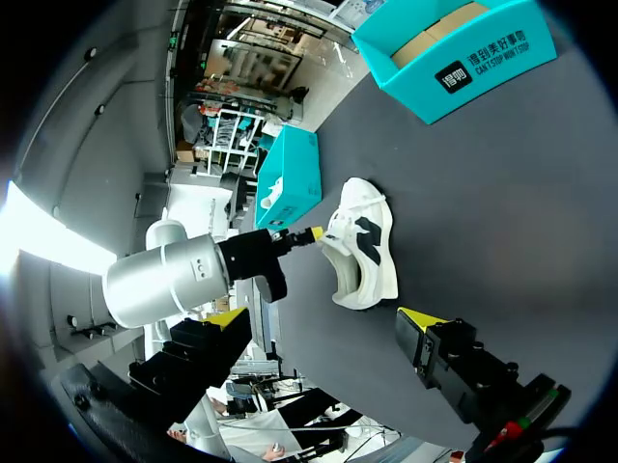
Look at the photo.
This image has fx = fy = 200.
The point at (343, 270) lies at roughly 15.8 inches from the camera.
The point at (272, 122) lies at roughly 116.2 inches from the camera.
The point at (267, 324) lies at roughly 51.5 inches from the camera.
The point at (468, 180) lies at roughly 10.1 inches from the camera.
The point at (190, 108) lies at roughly 86.2 inches from the camera.
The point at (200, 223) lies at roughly 170.2 inches from the camera.
